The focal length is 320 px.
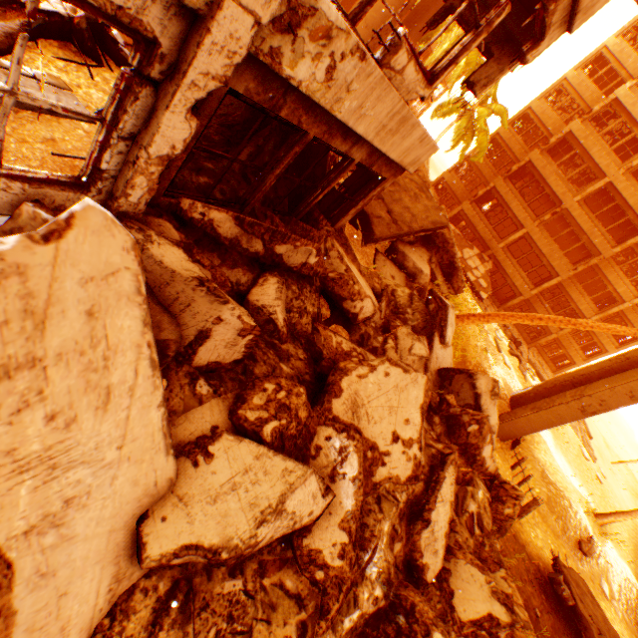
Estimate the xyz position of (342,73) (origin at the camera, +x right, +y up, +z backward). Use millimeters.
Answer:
(250, 2627, -3410)

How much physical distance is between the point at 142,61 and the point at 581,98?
3899cm

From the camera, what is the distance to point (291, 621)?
3291mm

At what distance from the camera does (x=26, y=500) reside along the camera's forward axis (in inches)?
87.5

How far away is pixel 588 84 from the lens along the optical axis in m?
27.5

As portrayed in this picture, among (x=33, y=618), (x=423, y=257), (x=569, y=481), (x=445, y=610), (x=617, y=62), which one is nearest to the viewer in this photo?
(x=33, y=618)

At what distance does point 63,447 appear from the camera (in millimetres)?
2359

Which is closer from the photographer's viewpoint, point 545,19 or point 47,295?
point 47,295

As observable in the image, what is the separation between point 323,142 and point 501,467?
1891cm

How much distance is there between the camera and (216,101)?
10.2ft

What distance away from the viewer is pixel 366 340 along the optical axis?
22.4 ft

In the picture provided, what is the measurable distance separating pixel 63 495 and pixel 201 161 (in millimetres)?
4604

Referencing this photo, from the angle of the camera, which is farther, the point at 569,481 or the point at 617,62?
the point at 617,62

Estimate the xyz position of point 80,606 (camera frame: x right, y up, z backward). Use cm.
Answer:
(-191, -230, -255)

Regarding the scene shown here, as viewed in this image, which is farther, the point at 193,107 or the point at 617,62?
the point at 617,62

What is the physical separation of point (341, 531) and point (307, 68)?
5073 mm

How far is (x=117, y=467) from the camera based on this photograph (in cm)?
266

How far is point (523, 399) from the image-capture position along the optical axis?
19.9 meters

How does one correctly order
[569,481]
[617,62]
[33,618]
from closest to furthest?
[33,618] < [569,481] < [617,62]

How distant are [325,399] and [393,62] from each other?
14.1ft

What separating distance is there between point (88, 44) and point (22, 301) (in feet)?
17.4

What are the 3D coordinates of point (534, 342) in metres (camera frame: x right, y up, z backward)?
(21.90, -2.38, -32.38)

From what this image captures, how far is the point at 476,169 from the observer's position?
32.8 m
